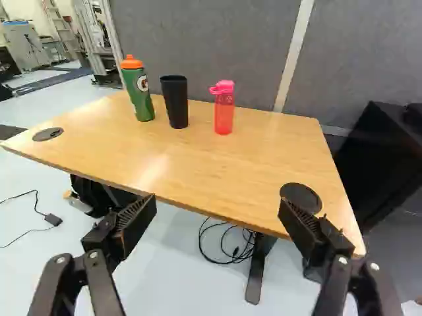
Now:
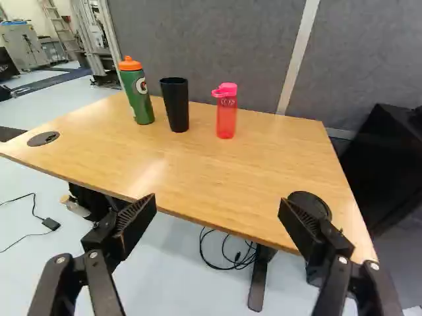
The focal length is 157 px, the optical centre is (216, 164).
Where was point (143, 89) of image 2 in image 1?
[144, 86]
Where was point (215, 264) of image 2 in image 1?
[213, 259]
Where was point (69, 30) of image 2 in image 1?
[70, 30]
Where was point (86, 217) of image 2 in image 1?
[87, 213]
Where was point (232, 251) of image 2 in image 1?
[230, 246]
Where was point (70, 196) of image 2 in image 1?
[72, 192]
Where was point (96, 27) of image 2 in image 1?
[97, 27]
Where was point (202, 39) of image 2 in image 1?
[201, 39]
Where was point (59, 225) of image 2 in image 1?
[61, 221]
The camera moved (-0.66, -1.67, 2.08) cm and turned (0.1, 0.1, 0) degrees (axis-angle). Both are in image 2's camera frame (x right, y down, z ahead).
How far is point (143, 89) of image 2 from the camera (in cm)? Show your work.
Same point in image 1: (144, 86)
Lens distortion: small
Without the rotation = (144, 86) rotated by (-0.1, -0.1, 0) degrees = (144, 86)
Parallax in y = 86 - 89 = -3 px, too small to triangulate
Estimated depth ≈ 55.0 cm
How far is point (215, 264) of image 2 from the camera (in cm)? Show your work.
Same point in image 1: (213, 259)
Lens distortion: small
Without the rotation = (213, 259) rotated by (-0.1, -0.1, 0) degrees = (213, 259)
Parallax in y = 259 - 264 = -5 px, too small to triangulate
Estimated depth ≈ 85.9 cm
